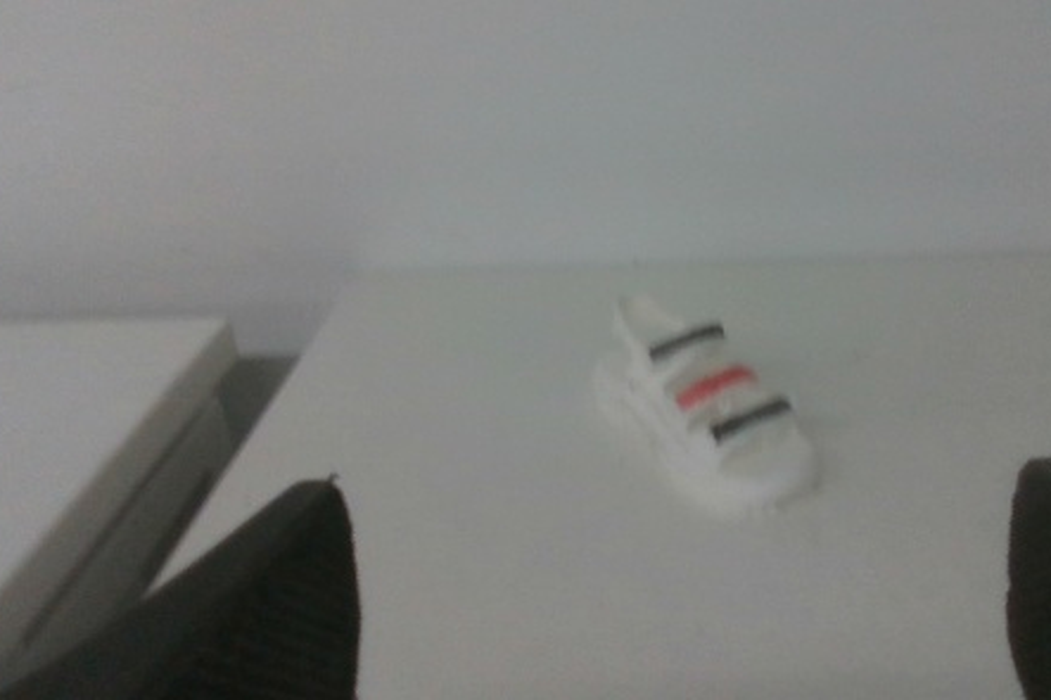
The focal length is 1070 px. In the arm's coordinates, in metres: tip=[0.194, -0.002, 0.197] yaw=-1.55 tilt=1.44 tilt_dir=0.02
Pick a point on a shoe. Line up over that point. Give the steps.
Shoe: pixel (705, 409)
Spot straight below the gripper: below the picture
Gap right in the picture ~ 0.015 m
Gap up in the picture ~ 0.263 m
Picture right, in the arm's axes = (cos(yaw), sin(yaw)) = (cos(-1.55), sin(-1.55)) = (0.021, -1.000)
Picture up, in the arm's axes = (-sin(yaw), cos(yaw)) = (1.000, 0.021)
Move = gap right * picture right + gap up * picture up = 0.015 * (0.021, -1.000) + 0.263 * (1.000, 0.021) = (0.263, -0.009) m
Goal = tip + move = (0.194, -0.002) + (0.263, -0.009) = (0.457, -0.011) m
Length of the move = sqrt(0.263**2 + (-0.009)**2) = 0.263 m
Lined up already (within 0.02 m)? 0.263 >= 0.02, so no
